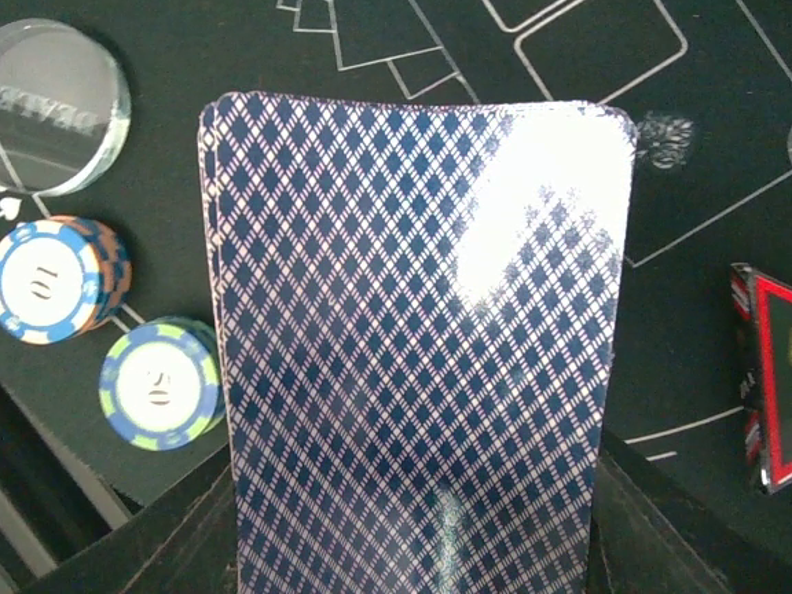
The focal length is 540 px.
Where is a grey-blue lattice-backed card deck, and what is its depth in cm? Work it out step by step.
Pixel: (417, 260)
Endpoints: (220, 341), (609, 346)
Span in the image = sqrt((609 - 220)^2 + (346 - 341)^2) = 389 px
Real span ≈ 5.4 cm
Depth = focal length * real span / span in the image = 540 * 5.4 / 389 = 7.5 cm
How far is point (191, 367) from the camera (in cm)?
16.7
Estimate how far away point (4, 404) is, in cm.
20.8
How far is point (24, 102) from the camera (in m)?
0.18
